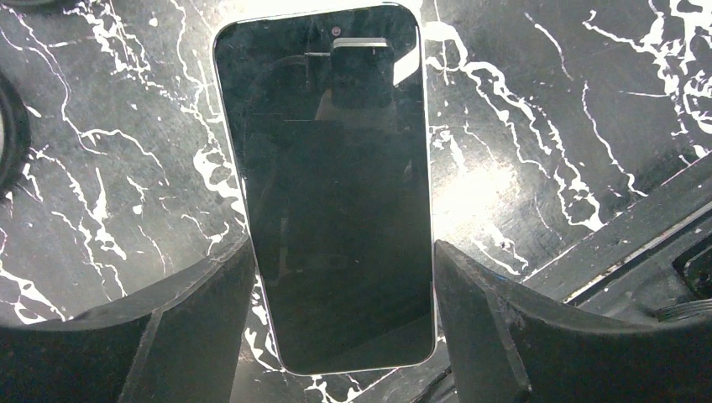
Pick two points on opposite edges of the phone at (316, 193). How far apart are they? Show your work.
Actual span ~ 6.9 cm
Edge pixels: (245, 202), (428, 181)
Span in the image = sqrt((428 - 245)**2 + (202 - 181)**2) = 184 px
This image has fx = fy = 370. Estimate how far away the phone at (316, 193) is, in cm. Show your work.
Distance = focal length * actual span / span in the image = 370 * 6.9 / 184 = 13.9 cm
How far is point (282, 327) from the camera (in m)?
0.15
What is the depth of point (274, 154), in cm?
13.0
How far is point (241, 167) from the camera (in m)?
0.13
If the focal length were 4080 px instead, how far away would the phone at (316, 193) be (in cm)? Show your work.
Distance = focal length * actual span / span in the image = 4080 * 6.9 / 184 = 153.0 cm
